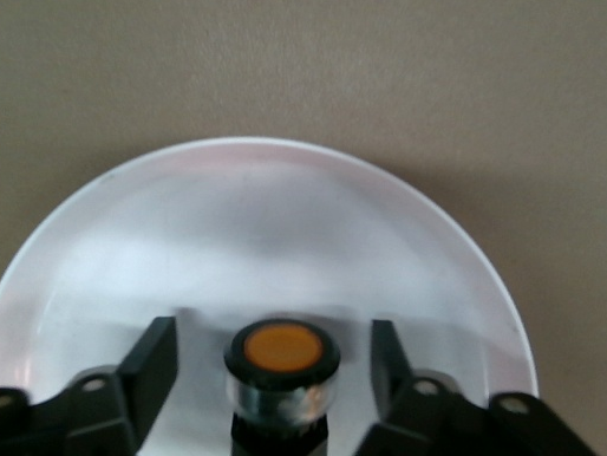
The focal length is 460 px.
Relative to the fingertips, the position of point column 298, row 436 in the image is lower.
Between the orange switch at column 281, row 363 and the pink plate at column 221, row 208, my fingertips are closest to the orange switch.
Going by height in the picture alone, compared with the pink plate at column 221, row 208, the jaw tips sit lower.
